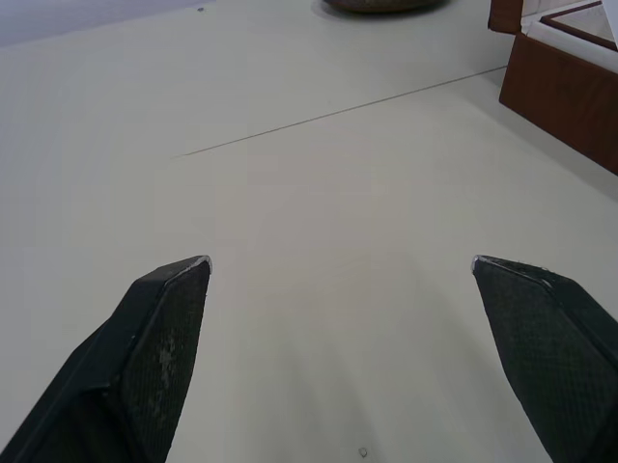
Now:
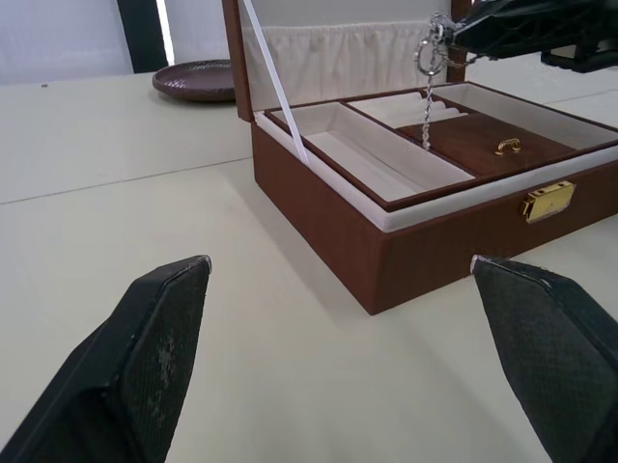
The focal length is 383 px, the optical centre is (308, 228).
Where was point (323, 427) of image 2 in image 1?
out of view
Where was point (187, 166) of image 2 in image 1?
[413, 88]
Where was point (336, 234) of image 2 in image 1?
out of view
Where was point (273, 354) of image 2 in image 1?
out of view
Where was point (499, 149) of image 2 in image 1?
out of view
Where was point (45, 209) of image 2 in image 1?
[301, 140]
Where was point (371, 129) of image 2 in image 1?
out of view
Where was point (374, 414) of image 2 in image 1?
out of view
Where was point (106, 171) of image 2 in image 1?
[331, 97]
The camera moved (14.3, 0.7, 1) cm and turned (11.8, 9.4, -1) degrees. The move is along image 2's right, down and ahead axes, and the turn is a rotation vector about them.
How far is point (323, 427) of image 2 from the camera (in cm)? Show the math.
Match in image 1: out of view, so can't triangulate
Depth by eye ≈ 14.9 cm
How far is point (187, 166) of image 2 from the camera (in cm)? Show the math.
Match in image 1: (413, 88)
Lens distortion: small
Corrected for the turn = (413, 88) rotated by (-11.8, -9.4, 1) degrees = (346, 176)
Shift in x = 346 - 187 = 159 px
Pixels from centre = 346 - 308 = 38 px
Depth = (focal length * move right - pixels from centre * move ahead) / shift = (383 * 14.3 - 38 * 1) / 159 = (5476.9 - 38) / 159 = 5438.9 / 159 = 34.2 cm
